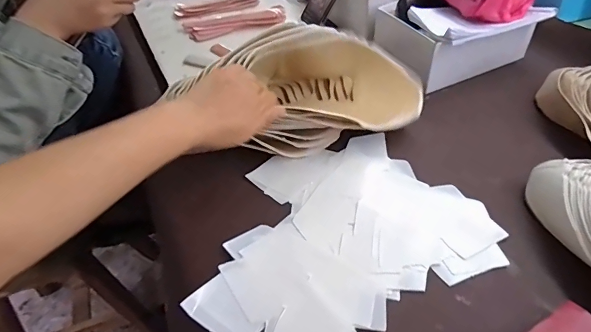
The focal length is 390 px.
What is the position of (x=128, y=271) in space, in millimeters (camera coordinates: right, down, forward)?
(-483, 309, 1271)

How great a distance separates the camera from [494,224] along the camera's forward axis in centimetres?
42.3

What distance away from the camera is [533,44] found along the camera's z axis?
672 mm

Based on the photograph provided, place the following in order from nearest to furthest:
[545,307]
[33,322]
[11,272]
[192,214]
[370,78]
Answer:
[11,272]
[545,307]
[192,214]
[370,78]
[33,322]

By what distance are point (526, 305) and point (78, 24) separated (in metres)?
0.62

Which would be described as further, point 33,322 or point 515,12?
point 33,322

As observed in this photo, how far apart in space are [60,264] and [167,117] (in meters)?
0.56

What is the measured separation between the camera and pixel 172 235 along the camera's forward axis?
1.583 feet

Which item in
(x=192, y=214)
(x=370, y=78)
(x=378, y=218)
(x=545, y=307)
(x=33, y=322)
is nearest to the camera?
(x=545, y=307)

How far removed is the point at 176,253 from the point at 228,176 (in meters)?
0.11

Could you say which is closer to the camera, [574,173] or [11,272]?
[11,272]

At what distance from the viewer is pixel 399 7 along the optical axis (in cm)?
66.9

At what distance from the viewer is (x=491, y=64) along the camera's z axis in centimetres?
63.8

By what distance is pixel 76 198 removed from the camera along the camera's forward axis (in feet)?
1.13

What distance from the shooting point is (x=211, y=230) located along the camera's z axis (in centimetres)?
47.4

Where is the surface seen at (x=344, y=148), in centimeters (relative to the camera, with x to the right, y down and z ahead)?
(6.8, -2.4, 52.4)

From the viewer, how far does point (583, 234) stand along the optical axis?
352 mm

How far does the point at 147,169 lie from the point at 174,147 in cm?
3.0

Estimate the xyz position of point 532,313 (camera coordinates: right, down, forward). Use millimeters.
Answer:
(226, 141, 352)

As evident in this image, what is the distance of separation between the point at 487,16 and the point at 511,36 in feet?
0.19

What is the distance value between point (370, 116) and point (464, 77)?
0.22 m

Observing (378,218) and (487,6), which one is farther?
(487,6)

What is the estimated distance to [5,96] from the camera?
1.751 ft
